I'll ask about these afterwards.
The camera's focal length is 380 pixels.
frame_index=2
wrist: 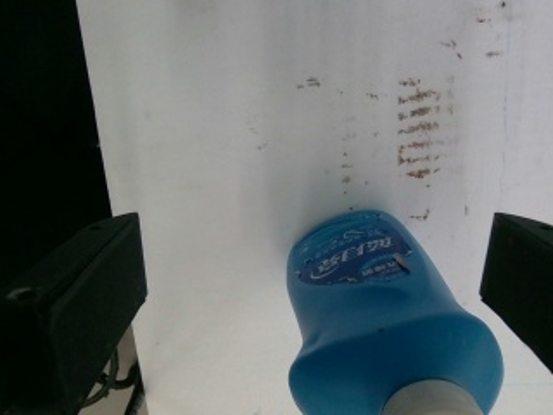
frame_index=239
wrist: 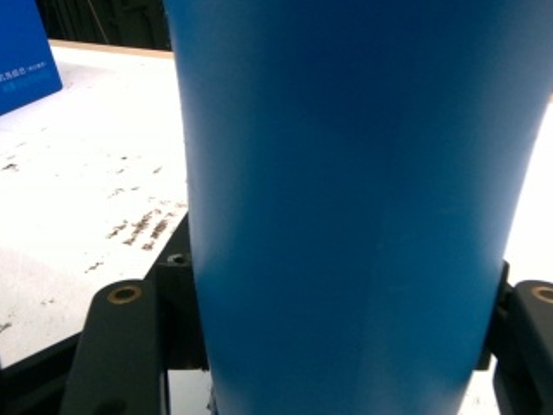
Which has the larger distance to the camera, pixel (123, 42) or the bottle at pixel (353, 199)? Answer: Pixel (123, 42).
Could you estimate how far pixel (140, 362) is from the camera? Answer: 5.6 cm.
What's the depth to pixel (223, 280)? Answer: 6.1 cm.
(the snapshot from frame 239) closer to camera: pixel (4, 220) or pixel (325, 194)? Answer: Pixel (325, 194).
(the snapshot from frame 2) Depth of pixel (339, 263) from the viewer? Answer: 23.3 cm.
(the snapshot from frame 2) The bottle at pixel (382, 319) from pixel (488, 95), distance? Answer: 19.1 cm.
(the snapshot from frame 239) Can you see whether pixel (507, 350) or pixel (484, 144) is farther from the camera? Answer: Pixel (507, 350).
